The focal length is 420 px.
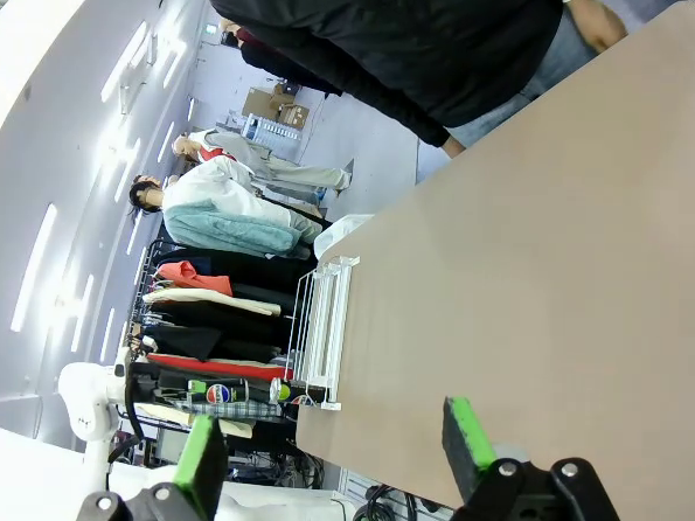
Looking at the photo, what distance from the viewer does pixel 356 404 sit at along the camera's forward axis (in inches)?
35.61

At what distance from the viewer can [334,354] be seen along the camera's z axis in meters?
1.079

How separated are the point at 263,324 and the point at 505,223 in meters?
1.190

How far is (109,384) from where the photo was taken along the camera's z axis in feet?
2.598

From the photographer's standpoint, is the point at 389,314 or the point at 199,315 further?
the point at 199,315

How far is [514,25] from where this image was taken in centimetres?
62.6

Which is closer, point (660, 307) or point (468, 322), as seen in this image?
point (660, 307)

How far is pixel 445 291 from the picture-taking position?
71.2cm

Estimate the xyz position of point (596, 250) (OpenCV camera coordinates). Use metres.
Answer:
(0.294, -0.013, 0.441)

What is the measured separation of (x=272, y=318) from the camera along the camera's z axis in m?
1.643

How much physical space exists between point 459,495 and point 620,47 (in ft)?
2.222

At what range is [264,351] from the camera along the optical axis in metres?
1.617

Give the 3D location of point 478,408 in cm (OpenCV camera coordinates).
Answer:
(18.7, 21.0, 55.8)

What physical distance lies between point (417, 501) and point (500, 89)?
84.6 centimetres

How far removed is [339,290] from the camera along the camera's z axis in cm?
115.9

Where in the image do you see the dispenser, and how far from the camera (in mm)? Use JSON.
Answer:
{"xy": [325, 325], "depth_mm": 1202}

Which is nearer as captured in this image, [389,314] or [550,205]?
[550,205]

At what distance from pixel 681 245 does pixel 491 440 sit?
347mm
